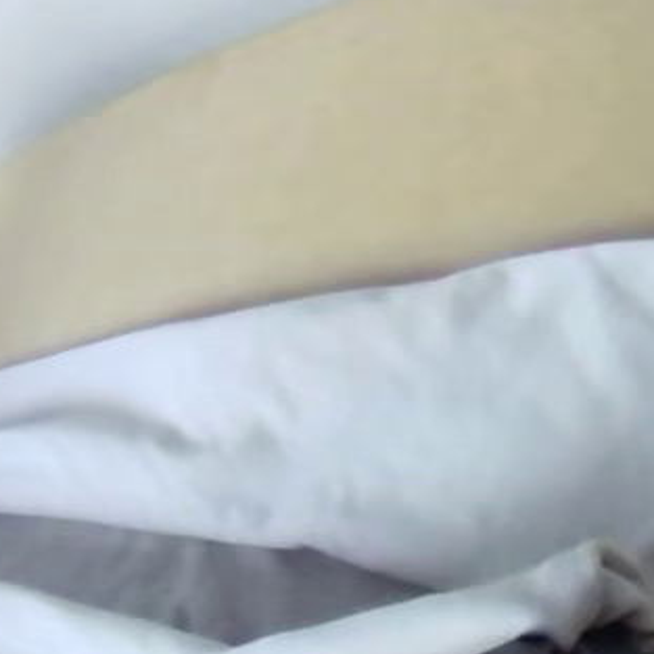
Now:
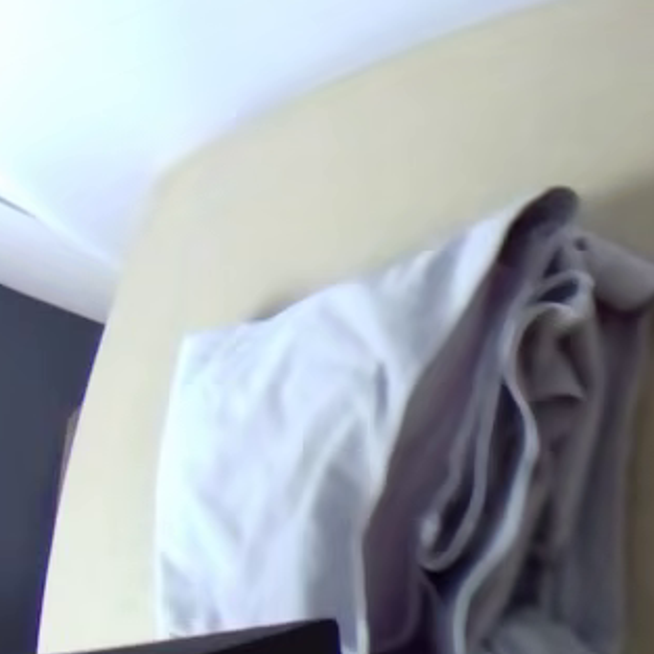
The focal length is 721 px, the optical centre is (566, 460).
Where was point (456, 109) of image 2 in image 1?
[49, 202]
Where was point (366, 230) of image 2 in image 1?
out of view
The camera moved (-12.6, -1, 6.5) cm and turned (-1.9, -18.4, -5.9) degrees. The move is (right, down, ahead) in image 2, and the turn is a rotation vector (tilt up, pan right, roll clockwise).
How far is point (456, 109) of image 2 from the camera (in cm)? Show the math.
In image 1: (49, 202)
Lens distortion: too large to triangulate
Depth ≈ 36.8 cm
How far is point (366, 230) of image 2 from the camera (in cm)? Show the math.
In image 1: out of view, so can't triangulate
Depth ≈ 38.2 cm
